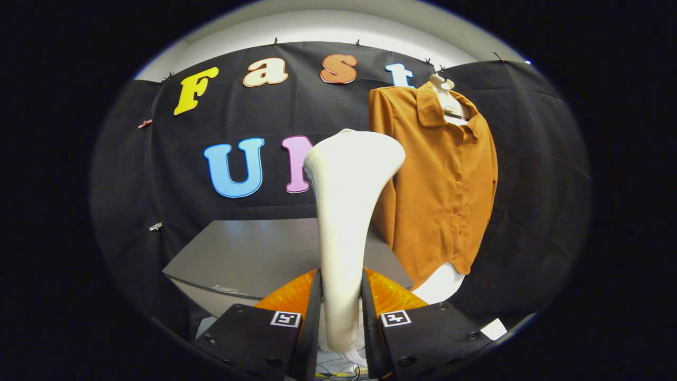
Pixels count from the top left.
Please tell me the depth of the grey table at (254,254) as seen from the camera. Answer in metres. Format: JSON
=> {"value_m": 0.350}
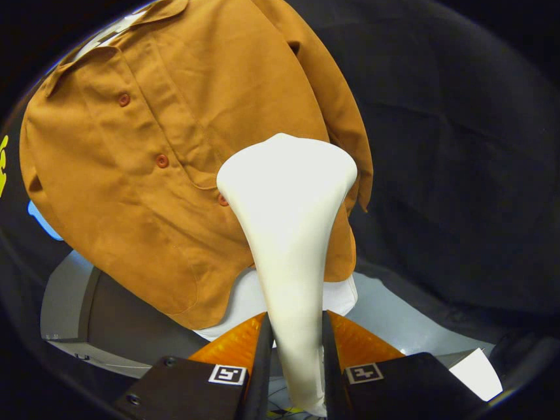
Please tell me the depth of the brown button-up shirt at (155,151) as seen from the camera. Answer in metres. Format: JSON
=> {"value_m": 0.187}
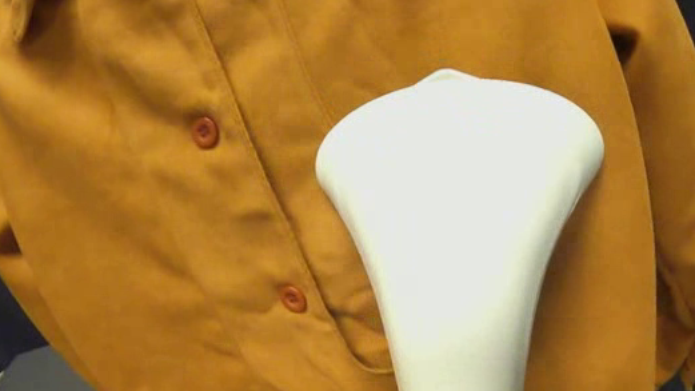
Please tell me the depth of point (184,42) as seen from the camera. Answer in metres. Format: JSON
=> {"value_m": 0.192}
